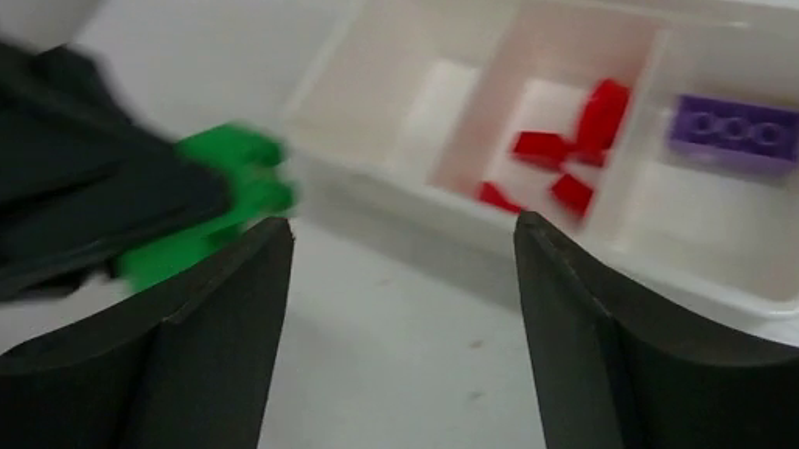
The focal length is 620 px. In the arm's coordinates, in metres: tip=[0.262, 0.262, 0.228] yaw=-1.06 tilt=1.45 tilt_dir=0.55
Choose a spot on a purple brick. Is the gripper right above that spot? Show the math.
Purple brick: pixel (757, 139)
Where the gripper would land: (553, 390)
Error right in the picture ≈ 0.123 m
Error up in the picture ≈ 0.107 m
Picture right, in the arm's axes = (cos(yaw), sin(yaw)) = (cos(-1.06), sin(-1.06)) = (0.489, -0.872)
Picture up, in the arm's axes = (-sin(yaw), cos(yaw)) = (0.872, 0.489)
Move = error right × picture right + error up × picture up = 0.123 × (0.489, -0.872) + 0.107 × (0.872, 0.489) = (0.153, -0.055) m
Target = tip + move = (0.262, 0.262) + (0.153, -0.055) = (0.415, 0.207) m
Distance to move = √(0.153² + (-0.055)²) = 0.163 m
Lined up (within 0.02 m)? 0.163 ≥ 0.02, so no
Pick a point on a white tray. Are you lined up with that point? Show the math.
White tray: pixel (454, 56)
Where the gripper would land: (553, 390)
Error right in the picture ≈ -0.040 m
Error up in the picture ≈ 0.224 m
Picture right, in the arm's axes = (cos(yaw), sin(yaw)) = (cos(-1.06), sin(-1.06)) = (0.489, -0.872)
Picture up, in the arm's axes = (-sin(yaw), cos(yaw)) = (0.872, 0.489)
Move = error right × picture right + error up × picture up = -0.040 × (0.489, -0.872) + 0.224 × (0.872, 0.489) = (0.176, 0.144) m
Target = tip + move = (0.262, 0.262) + (0.176, 0.144) = (0.438, 0.406) m
Distance to move = √(0.176² + 0.144²) = 0.227 m
Lined up (within 0.02 m)? 0.227 ≥ 0.02, so no
